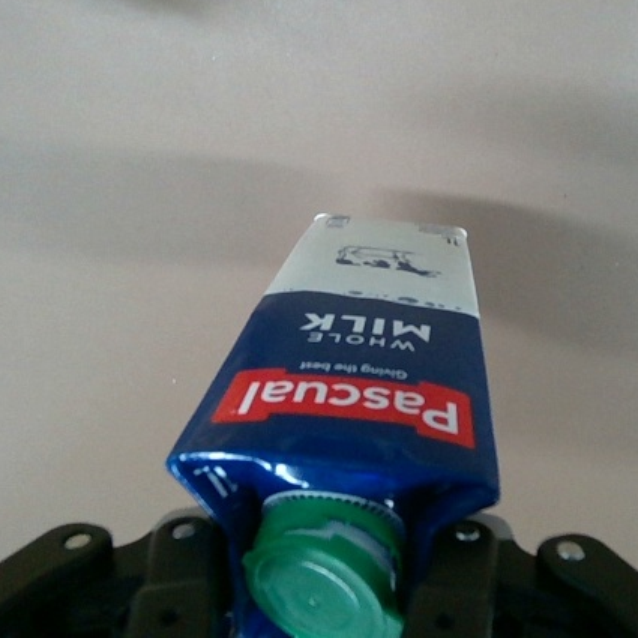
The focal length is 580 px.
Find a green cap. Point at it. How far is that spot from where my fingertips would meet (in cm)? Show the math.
Where the fingertips would meet: pixel (346, 504), depth ≈ 16.4 cm
Green cap: pixel (328, 578), depth ≈ 10.5 cm
Forward = object depth - fingertip depth = 10.5 - 16.4 = -5.9 cm
Right of the fingertips ≈ 0.0 cm
Down from the fingertips ≈ -0.9 cm
Straight-line distance = √(forward² + right² + down²) = √((-5.9)² + 0.0² + (-0.9)²) = 6.0 cm
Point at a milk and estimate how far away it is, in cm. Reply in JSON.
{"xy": [349, 382], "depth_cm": 12.7}
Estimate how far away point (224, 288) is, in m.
0.464
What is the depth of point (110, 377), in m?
0.502
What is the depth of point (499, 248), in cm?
43.8
